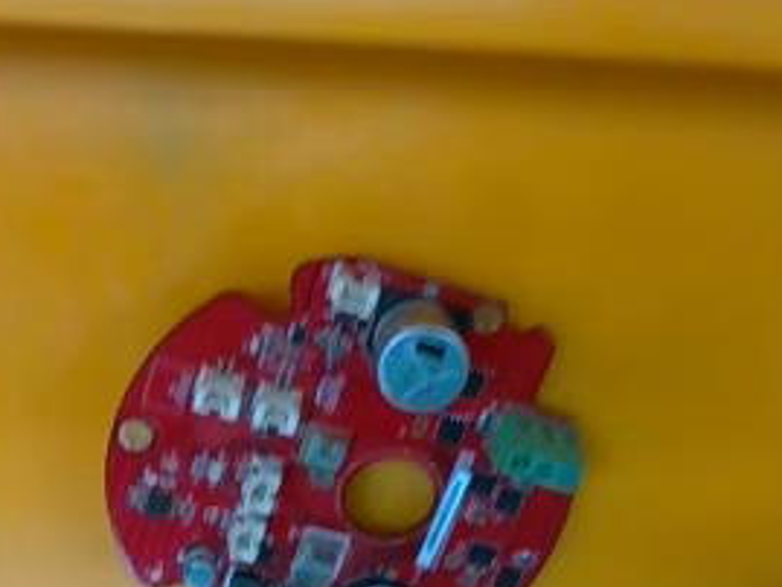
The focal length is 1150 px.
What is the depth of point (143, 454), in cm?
21.7
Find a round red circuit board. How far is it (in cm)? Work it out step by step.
Location: (239, 457)
Edges: (111, 440), (567, 497)
Size in the image = √((567 − 111)² + (497 − 440)²) = 460 px
Actual size ≈ 8.9 cm
Depth = focal length × actual size ÷ size in the image = 1150 × 8.9 ÷ 460 = 22.2 cm
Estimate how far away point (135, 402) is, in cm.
21.2
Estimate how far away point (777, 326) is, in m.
0.228
